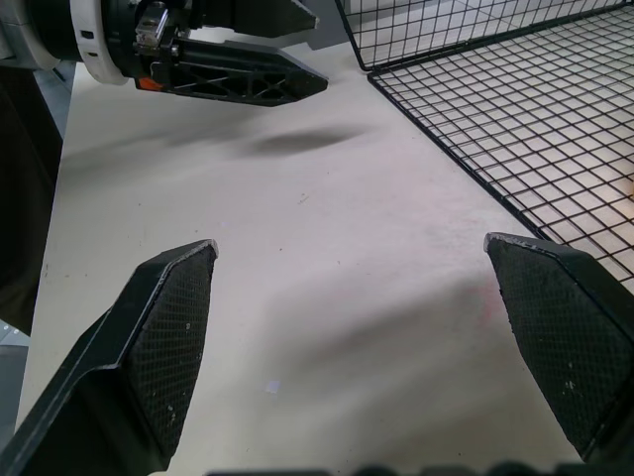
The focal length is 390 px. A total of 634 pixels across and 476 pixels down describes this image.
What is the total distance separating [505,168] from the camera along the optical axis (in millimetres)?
206

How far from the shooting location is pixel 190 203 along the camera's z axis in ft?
0.72

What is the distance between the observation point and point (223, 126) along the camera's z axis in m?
0.27

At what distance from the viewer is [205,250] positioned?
0.317 ft

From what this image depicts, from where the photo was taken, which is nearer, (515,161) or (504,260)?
(504,260)

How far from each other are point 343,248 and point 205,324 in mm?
98

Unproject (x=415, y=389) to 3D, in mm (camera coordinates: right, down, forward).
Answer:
(35, 51, 131)

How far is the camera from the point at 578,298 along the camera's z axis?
69mm

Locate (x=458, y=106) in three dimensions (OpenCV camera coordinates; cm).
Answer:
(9.5, -8.5, 25.2)

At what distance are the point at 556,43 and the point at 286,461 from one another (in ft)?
1.12

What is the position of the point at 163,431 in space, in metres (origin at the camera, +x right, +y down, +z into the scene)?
(-0.026, 0.035, 0.069)

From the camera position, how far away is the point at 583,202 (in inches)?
7.16

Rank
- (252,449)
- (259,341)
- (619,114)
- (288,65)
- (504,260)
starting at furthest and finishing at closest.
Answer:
(619,114)
(288,65)
(259,341)
(252,449)
(504,260)

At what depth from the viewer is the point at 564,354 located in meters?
0.07

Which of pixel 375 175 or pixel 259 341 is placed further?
pixel 375 175

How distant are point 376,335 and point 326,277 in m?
0.04

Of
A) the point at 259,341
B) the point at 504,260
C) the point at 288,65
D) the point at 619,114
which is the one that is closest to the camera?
the point at 504,260

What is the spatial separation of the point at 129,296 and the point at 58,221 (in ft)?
0.64

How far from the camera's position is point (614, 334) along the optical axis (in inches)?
2.39

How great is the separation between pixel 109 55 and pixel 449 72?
22.3 cm

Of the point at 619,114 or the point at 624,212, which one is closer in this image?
the point at 624,212

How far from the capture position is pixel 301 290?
16.6 cm

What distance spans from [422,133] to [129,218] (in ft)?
0.59
